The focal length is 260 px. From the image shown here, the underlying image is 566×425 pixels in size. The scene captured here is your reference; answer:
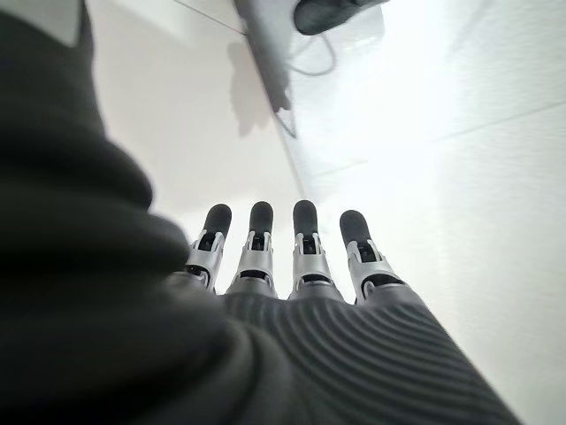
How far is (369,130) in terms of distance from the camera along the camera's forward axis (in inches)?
20.65

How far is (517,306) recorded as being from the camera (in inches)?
22.92

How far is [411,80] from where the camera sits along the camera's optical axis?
1.545 feet

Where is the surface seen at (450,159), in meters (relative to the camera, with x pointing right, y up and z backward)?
(0.362, 0.104, -0.504)

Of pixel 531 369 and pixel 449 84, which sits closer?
pixel 449 84

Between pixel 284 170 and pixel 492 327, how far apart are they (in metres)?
0.617

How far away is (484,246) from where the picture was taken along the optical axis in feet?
1.808

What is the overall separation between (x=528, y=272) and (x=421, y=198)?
277mm

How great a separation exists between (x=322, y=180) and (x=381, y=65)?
0.780 feet

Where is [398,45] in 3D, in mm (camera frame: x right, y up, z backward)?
(238, 292, -456)

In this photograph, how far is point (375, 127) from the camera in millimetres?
520

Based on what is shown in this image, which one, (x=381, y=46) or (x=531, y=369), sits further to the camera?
(x=531, y=369)

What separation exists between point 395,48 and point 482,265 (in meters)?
0.480

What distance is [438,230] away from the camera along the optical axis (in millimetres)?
564

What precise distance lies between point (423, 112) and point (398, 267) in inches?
13.56

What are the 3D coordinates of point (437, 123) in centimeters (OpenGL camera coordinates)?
(32.5, 16.7, -48.7)

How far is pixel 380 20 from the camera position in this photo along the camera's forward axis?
449mm

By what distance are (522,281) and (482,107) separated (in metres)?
0.385

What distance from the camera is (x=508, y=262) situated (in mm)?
550

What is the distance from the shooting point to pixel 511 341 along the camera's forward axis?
0.618m
